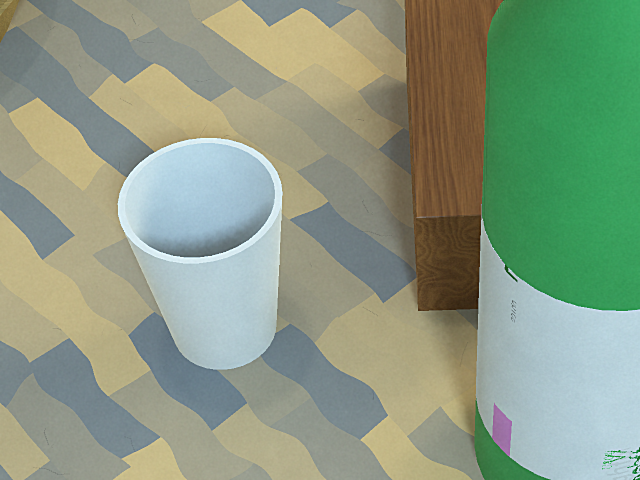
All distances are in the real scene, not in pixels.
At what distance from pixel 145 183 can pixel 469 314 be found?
162mm

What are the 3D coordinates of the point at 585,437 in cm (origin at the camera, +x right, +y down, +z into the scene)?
(9.8, 7.3, 55.0)

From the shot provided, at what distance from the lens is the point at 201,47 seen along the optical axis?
0.806 metres

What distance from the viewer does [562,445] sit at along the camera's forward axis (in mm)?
558

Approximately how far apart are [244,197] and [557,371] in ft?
0.609

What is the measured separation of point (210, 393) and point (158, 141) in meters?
0.160

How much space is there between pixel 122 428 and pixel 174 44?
0.245 meters

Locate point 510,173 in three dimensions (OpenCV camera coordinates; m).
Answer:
(0.060, -0.021, 0.467)

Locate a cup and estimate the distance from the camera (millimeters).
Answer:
(204, 220), 667 millimeters

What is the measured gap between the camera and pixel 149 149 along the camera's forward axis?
760mm

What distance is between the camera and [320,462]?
0.637m

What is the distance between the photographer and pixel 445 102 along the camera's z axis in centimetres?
67.4

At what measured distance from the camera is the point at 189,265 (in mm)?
596

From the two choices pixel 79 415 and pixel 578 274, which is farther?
pixel 79 415

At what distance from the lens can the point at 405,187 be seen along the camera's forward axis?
0.733 m

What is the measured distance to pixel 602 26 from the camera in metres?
0.417

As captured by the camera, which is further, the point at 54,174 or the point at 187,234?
the point at 54,174

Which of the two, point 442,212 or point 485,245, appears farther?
point 442,212
